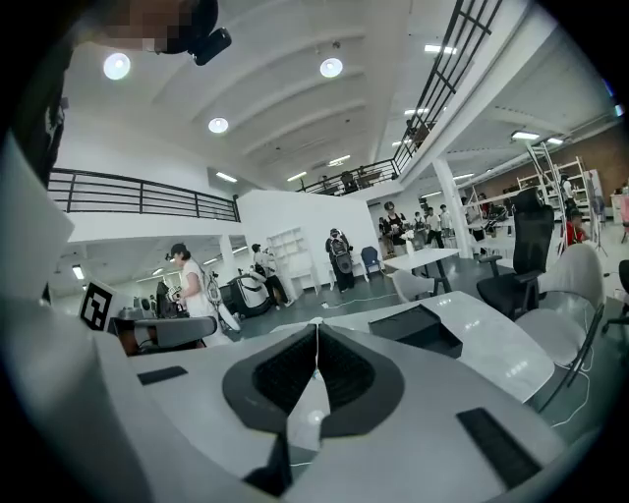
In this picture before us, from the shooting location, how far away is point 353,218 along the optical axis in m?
3.857

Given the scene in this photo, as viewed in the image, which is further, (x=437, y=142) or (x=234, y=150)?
(x=234, y=150)

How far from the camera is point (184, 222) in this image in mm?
2752

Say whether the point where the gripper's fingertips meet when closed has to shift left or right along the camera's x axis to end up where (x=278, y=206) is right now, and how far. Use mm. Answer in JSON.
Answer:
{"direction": "left", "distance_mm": 1130}

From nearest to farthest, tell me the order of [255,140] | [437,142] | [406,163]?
[437,142], [406,163], [255,140]

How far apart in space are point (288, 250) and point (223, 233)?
1985 mm

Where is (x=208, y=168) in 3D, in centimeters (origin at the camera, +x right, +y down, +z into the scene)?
(-401.9, -311.7, 433.0)

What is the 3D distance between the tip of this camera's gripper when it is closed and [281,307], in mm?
3781

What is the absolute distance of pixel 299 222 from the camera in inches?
160.98

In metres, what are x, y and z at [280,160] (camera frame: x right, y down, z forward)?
(-1.762, -4.408, 6.327)

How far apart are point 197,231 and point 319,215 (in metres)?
3.222

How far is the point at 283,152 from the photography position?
589.7 centimetres

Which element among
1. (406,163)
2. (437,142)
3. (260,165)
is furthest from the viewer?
(260,165)

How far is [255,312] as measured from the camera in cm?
332.1

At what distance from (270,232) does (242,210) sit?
1.332m

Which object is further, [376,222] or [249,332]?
[376,222]

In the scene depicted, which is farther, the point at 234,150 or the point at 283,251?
the point at 234,150

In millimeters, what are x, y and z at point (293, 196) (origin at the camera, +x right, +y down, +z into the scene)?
(-687, -1591, 4060)

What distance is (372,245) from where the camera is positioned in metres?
3.821

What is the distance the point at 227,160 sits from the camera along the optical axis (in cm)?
468.4

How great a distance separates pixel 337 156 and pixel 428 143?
543.1 centimetres

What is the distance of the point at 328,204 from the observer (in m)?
3.925

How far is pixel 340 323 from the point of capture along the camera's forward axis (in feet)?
2.537

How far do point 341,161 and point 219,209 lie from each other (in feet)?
20.871

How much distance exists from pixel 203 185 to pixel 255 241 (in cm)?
242.4

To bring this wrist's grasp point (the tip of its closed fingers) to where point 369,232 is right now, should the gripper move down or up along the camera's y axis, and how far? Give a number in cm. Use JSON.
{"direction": "up", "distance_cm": 59.2}

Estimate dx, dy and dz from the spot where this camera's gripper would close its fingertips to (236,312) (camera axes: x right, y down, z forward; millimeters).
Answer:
(-1937, 1399, 3050)
